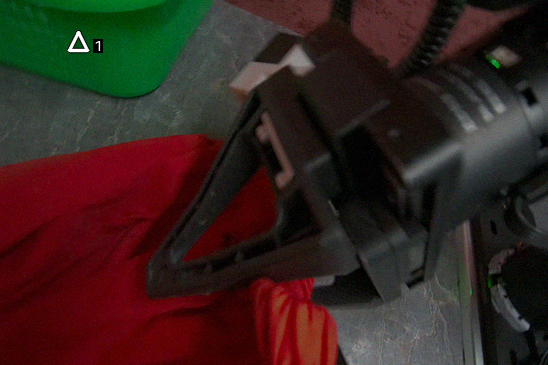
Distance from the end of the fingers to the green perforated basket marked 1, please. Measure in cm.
About 23 cm from the green perforated basket marked 1.

